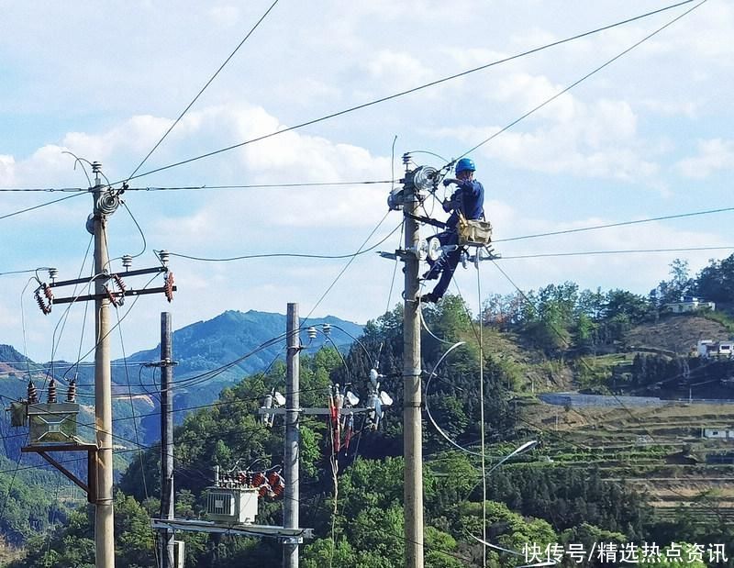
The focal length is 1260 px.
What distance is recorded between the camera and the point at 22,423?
18016 millimetres

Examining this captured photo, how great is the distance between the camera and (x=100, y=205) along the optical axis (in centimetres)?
1847

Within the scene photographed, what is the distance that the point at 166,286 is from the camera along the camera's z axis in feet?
63.4

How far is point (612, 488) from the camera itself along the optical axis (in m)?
78.2

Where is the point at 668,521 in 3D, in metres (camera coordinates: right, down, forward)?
(18.27, 14.40, 76.25)

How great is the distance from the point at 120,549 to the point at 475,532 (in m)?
19.4

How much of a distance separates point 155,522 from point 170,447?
5.15 feet

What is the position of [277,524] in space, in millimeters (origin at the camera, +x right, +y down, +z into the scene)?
(-5155, 13852, 72500)

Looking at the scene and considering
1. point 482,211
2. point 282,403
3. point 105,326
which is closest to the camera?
point 482,211

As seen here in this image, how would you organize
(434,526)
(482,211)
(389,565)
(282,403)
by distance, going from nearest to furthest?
1. (482,211)
2. (282,403)
3. (389,565)
4. (434,526)

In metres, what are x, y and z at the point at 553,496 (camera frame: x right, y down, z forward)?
(11.45, 13.06, 77.19)

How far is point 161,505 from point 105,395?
7693 mm

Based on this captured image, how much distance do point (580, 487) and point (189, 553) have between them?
2424cm

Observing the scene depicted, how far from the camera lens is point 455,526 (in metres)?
68.2

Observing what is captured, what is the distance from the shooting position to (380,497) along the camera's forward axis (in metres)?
72.1

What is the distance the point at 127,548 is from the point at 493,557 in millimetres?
20784

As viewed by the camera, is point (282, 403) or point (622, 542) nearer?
point (282, 403)

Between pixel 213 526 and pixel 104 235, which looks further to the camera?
pixel 213 526

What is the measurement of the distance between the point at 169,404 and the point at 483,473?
11353mm

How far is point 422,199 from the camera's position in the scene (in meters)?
14.7

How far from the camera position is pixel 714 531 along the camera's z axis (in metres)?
72.5

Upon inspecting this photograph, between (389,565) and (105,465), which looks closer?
(105,465)

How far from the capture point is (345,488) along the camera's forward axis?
73562 millimetres
